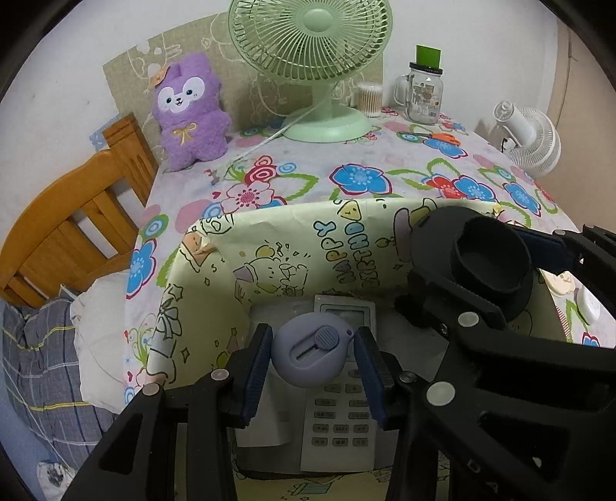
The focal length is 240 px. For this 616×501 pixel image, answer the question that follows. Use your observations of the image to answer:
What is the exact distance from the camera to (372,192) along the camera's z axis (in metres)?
0.267

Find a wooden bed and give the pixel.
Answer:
(73, 223)

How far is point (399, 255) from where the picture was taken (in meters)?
0.139

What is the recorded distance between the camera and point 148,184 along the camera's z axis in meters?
0.395

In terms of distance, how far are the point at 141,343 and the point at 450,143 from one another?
22.09 inches

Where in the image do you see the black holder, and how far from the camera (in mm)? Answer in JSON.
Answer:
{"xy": [489, 258], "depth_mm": 91}

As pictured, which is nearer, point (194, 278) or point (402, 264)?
point (194, 278)

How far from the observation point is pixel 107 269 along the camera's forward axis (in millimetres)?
498

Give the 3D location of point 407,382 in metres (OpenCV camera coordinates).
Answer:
(0.032, 0.037, 0.066)

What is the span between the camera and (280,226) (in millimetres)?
121

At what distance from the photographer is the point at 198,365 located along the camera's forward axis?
0.099 m

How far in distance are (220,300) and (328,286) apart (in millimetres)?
71

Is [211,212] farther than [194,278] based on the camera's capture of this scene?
Yes

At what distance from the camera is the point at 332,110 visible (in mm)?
397

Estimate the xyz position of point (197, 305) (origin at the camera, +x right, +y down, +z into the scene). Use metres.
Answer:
(-0.058, 0.019, 0.111)

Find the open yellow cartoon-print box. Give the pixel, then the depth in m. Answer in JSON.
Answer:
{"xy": [292, 239], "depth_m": 0.128}

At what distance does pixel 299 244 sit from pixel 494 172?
401mm

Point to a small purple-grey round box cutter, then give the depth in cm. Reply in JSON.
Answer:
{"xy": [308, 353], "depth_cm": 11.2}

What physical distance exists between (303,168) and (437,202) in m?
0.237

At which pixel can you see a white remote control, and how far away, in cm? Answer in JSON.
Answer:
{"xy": [341, 389], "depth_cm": 12.8}

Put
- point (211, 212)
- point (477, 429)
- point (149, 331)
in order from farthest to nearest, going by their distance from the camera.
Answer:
point (211, 212), point (149, 331), point (477, 429)

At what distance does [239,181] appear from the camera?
1.018ft
